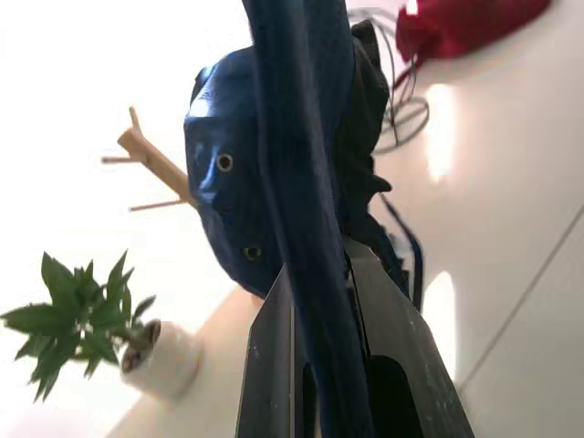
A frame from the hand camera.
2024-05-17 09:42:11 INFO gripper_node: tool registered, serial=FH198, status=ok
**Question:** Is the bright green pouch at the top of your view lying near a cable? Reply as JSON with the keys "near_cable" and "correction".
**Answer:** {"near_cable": true, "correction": "The pouch is red, not bright green."}

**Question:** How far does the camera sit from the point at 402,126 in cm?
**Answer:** 57.7

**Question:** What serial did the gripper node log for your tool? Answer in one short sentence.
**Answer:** The logged tool serial is FH198.

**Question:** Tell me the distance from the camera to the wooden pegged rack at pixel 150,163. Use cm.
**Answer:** 45.1

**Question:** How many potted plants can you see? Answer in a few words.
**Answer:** Just one

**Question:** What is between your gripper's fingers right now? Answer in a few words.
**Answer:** A dark blue fabric strap

